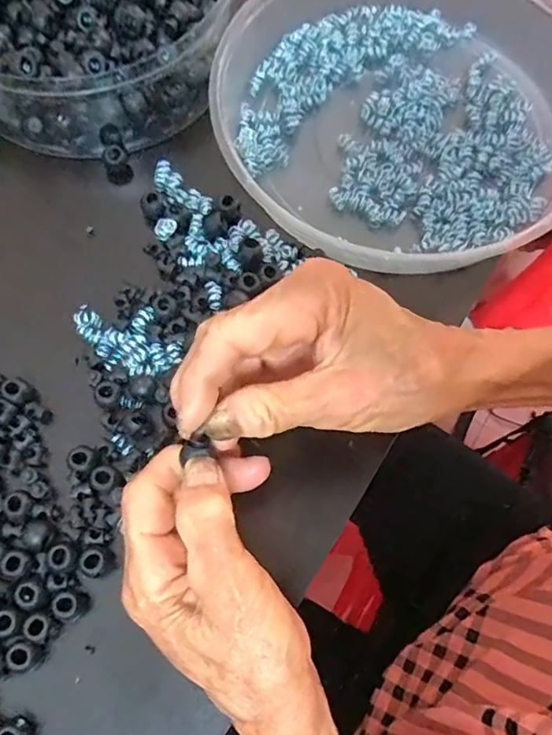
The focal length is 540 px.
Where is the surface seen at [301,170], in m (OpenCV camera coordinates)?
(0.016, -0.122, 0.363)

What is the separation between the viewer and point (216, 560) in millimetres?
192

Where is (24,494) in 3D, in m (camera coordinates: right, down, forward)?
(-0.129, 0.066, 0.266)

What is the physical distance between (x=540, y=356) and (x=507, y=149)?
0.182 m

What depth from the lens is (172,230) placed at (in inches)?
13.06

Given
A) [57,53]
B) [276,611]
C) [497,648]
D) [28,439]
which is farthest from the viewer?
[57,53]

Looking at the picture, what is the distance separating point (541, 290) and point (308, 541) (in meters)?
0.808

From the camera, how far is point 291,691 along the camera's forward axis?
19.3 centimetres

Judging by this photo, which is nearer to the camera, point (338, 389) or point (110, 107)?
point (338, 389)

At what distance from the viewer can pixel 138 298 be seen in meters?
0.314

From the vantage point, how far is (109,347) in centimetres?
30.3

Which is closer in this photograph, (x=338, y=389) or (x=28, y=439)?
(x=338, y=389)

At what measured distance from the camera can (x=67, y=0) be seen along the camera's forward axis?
0.364 meters

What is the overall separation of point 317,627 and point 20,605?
0.336 meters

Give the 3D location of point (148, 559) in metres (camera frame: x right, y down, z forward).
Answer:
(-0.051, 0.078, 0.207)

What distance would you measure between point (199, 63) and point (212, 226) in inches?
4.17

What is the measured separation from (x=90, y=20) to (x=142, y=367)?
0.218 meters

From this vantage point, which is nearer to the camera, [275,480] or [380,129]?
[275,480]

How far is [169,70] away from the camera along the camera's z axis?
0.340 metres

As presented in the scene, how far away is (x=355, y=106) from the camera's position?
0.379 metres

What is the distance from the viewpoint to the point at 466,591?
389 millimetres

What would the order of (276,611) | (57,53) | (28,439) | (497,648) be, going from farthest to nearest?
(57,53)
(497,648)
(28,439)
(276,611)

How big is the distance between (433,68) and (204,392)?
30.2 cm
